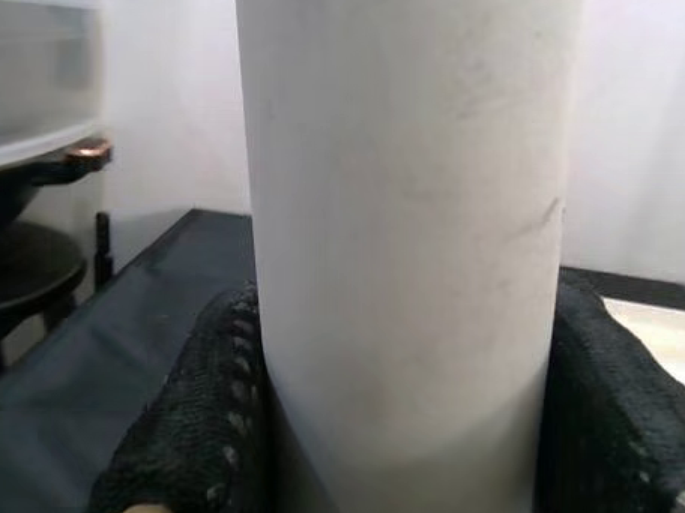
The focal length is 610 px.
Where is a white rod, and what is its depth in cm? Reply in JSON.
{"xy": [407, 54], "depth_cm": 5.3}
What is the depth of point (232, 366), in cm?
6.9
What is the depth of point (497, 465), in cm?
6.8
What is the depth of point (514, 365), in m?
0.07
